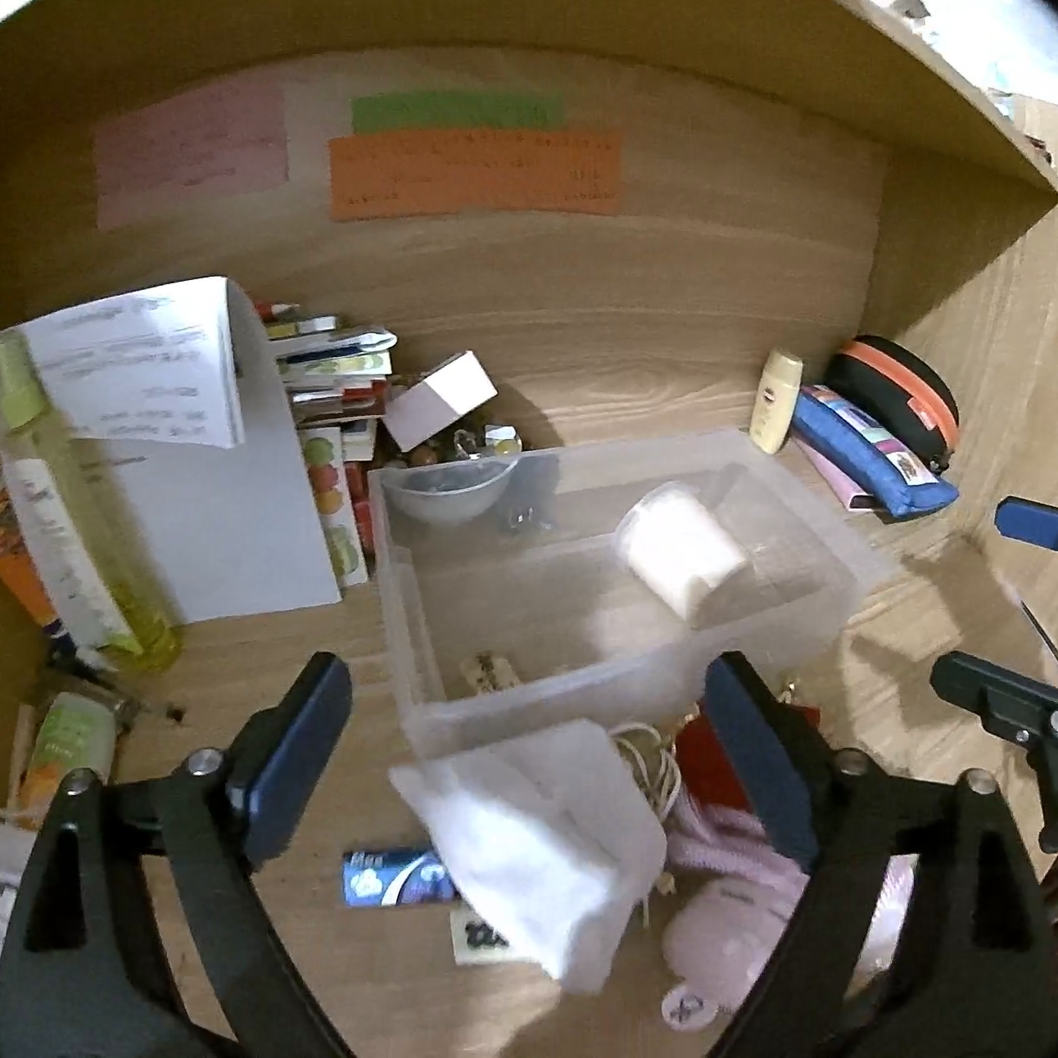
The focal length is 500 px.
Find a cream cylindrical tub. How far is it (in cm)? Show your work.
Position in the image: (681, 551)
Opposite edges: (635, 505), (719, 587)
Size in the image = sqrt((719 - 635)^2 + (587 - 505)^2) = 117 px
Real size: about 6.6 cm
Depth = focal length * real size / size in the image = 500 * 6.6 / 117 = 28.2 cm
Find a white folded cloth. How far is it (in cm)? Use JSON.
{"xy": [538, 838], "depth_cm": 15.1}
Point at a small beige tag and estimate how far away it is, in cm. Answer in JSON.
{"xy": [490, 671], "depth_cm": 24.7}
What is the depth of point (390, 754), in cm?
22.3
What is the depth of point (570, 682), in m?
0.177
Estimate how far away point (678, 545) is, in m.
0.267
